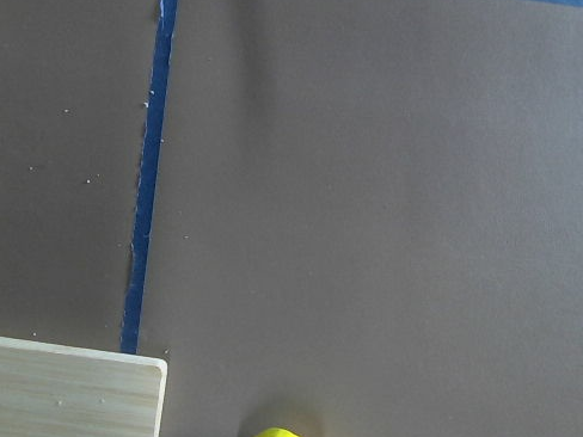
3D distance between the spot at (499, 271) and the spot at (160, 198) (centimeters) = 20.8
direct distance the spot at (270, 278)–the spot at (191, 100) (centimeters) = 11.5
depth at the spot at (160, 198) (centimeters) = 32.5
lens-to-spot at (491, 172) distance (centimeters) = 33.6
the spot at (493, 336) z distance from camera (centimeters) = 33.6
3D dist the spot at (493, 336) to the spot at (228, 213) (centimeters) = 17.6
